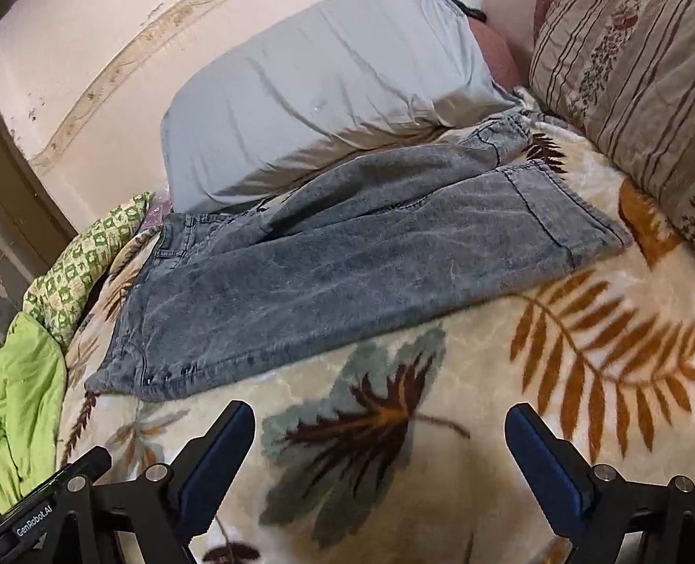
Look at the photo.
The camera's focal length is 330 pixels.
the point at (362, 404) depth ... 0.214 m.
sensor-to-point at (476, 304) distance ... 0.232 m.
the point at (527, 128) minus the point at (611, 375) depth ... 0.192 m.
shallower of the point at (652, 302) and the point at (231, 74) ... The point at (652, 302).
